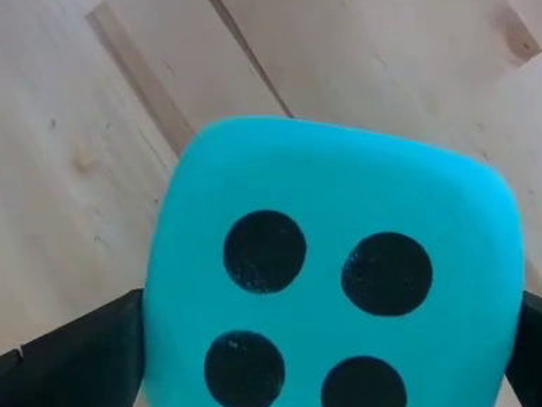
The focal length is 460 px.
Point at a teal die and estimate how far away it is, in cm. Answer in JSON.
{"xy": [337, 276], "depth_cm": 8.9}
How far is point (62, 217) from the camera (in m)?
0.181
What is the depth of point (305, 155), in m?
0.087
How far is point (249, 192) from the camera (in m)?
0.088
